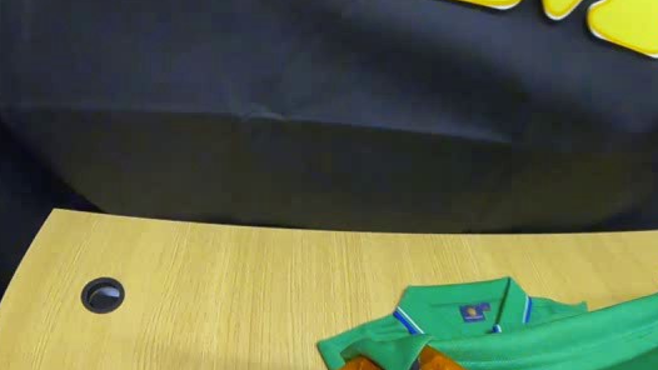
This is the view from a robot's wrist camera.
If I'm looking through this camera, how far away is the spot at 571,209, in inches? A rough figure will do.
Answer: That's 21 in.
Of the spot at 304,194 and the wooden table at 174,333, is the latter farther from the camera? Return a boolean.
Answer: false
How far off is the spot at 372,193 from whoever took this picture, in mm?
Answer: Around 489 mm.
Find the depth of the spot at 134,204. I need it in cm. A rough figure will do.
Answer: It's 49 cm away.
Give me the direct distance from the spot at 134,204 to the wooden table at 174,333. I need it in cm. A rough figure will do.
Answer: I'd say 21 cm.
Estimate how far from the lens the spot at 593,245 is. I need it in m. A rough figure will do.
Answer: Around 0.54 m.
